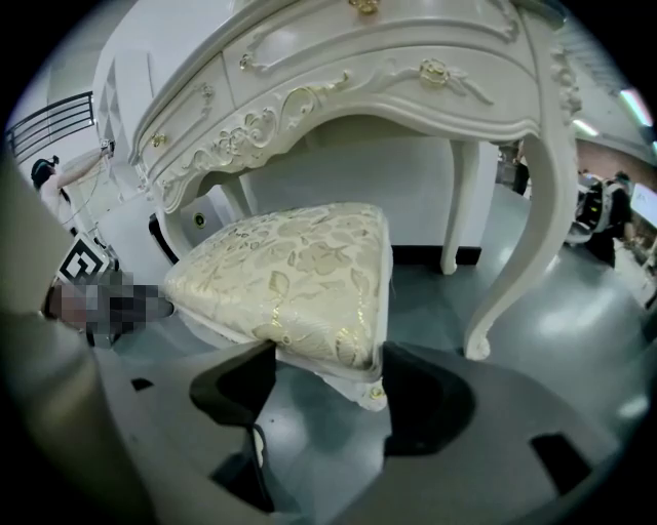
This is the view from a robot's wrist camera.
Camera distance of the point at (428,272)? Use a full sentence. -> The z-distance from the camera to the point at (428,272) is 63.5 cm.
what depth is the point at (371,155) at
Use a full sentence. -> Along the camera's viewing axis, the point at (371,155) is 46.4 cm out.
Quick one: the point at (239,161) or the point at (318,126), which is farther out from the camera? Use a full sentence. -> Comparing the point at (239,161) and the point at (318,126), the more distant object is the point at (318,126).
distance from camera to the point at (207,145)? Use a full sentence. -> Measured from the camera, the point at (207,145) is 17.7 cm away.
Quick one: how much further out is the point at (415,270) than the point at (286,135)? Use a full sentence. -> The extra depth of the point at (415,270) over the point at (286,135) is 50.6 cm.
